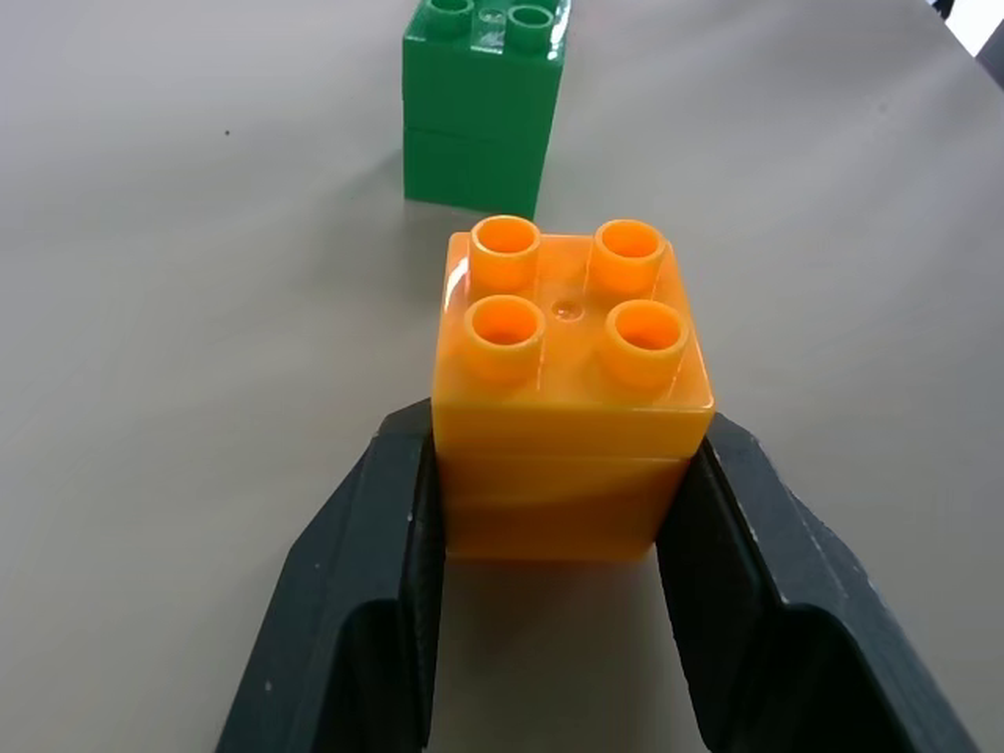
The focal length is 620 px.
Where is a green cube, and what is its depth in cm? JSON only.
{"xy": [479, 112], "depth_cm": 13.0}
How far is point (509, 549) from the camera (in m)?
0.083
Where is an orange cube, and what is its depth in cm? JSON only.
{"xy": [562, 391], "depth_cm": 7.1}
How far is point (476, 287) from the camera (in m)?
0.082
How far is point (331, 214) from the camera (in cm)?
14.2
